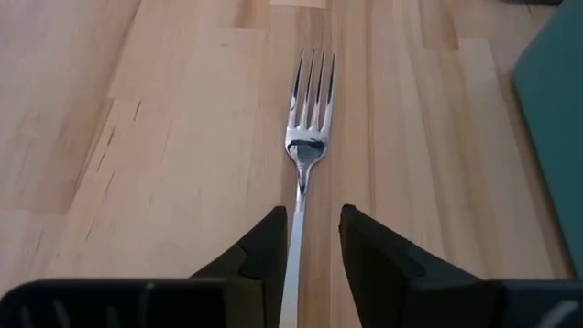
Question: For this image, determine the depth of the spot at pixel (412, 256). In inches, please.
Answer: Close to 3 inches.

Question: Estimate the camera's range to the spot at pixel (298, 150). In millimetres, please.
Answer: I'd say 173 millimetres.

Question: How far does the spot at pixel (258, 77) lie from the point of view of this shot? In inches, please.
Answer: Roughly 8 inches from the viewpoint.

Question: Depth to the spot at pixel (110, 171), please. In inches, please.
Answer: The depth is 6 inches.

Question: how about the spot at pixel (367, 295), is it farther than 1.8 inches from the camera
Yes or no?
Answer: Yes

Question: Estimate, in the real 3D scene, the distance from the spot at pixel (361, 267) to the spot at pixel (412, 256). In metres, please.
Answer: roughly 0.02 metres

